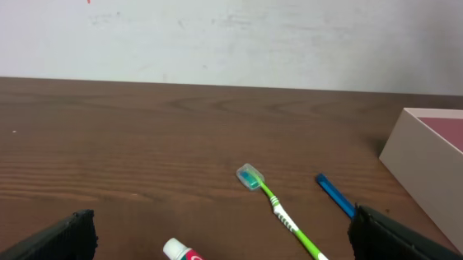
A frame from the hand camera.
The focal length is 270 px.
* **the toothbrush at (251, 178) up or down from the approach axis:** Down.
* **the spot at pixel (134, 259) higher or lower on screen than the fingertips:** Lower.
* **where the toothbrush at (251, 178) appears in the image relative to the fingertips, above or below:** Above.
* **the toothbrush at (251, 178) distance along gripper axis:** 21.1 cm.
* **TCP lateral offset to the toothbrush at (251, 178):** Right 4.4 cm.
